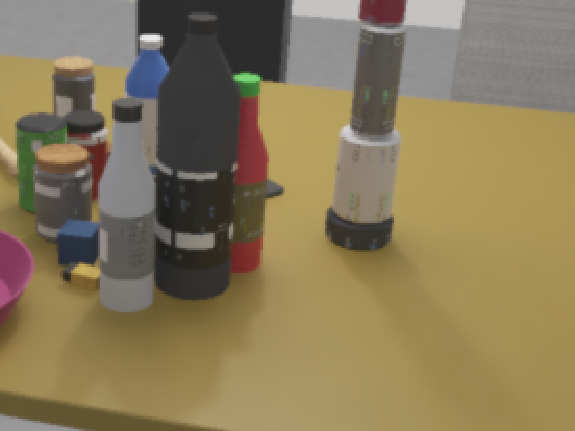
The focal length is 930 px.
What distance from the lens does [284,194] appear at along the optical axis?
4.311 feet

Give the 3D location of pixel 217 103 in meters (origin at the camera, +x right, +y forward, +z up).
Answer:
(-0.072, 0.942, 0.115)

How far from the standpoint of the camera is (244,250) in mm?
1090

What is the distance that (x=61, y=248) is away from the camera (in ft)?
3.519

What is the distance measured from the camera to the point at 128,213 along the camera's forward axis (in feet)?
3.118

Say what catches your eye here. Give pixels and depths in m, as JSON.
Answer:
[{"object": "can", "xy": [365, 178], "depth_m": 1.136}, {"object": "cube", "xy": [78, 242], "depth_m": 1.067}, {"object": "bottle", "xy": [196, 167], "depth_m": 0.966}]

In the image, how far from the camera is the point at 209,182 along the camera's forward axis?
97.7 cm

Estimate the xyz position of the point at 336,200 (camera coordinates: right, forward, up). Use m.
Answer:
(0.060, 1.173, 0.019)

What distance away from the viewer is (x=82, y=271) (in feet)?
3.391

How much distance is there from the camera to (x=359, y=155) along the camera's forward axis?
3.693ft

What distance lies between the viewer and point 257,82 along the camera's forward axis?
102.0 centimetres
